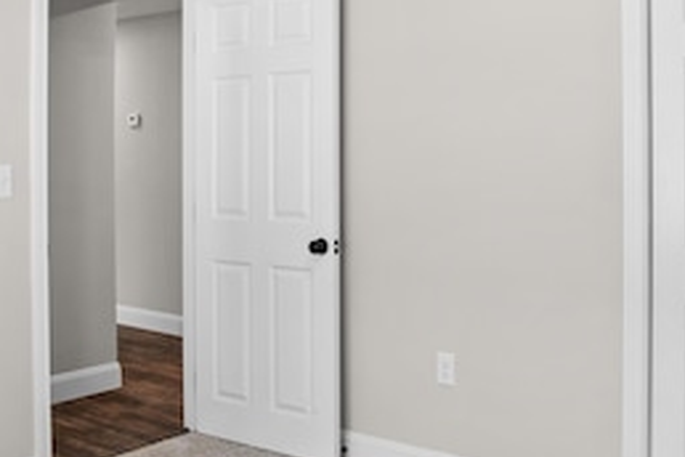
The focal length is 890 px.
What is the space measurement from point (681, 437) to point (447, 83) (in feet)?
4.87

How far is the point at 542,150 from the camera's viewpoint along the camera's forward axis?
3.11 m

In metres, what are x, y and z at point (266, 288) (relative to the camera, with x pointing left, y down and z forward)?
(0.32, 0.25, 3.82)

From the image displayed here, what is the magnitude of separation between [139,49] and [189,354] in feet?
10.4

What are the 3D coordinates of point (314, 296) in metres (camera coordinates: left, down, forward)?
(0.11, 0.27, 3.65)

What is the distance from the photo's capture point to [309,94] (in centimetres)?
363

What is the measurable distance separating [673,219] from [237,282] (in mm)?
1886

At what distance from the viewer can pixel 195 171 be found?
13.3 ft

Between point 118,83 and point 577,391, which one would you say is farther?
point 118,83

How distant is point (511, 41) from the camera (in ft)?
10.3

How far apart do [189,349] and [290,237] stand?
2.67ft

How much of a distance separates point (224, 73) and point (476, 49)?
1.20m

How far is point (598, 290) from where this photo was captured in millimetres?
3024

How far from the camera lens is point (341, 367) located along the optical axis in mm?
3720

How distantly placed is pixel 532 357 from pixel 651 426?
46cm

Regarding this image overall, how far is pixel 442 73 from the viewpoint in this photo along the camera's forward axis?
3348mm

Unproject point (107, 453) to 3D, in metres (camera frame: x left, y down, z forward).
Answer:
(1.00, 0.95, 3.91)

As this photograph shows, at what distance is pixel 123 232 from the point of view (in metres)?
6.72

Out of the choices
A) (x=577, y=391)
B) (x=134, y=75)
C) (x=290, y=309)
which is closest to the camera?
(x=577, y=391)

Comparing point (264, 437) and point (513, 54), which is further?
point (264, 437)

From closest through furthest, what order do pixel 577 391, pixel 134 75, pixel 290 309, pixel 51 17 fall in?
pixel 577 391 < pixel 290 309 < pixel 51 17 < pixel 134 75

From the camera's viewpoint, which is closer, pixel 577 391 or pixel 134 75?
pixel 577 391

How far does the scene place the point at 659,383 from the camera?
2940mm
